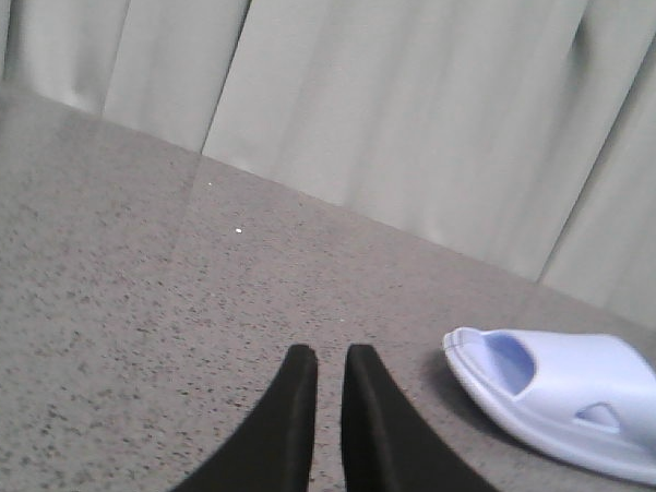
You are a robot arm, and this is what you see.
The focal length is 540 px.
Locate the speckled table and estimate the distance from the camera (millimetres). Answer: <116, 307>, 294 mm
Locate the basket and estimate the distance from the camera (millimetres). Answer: I'd need a view that shows the basket, and this one doesn't.
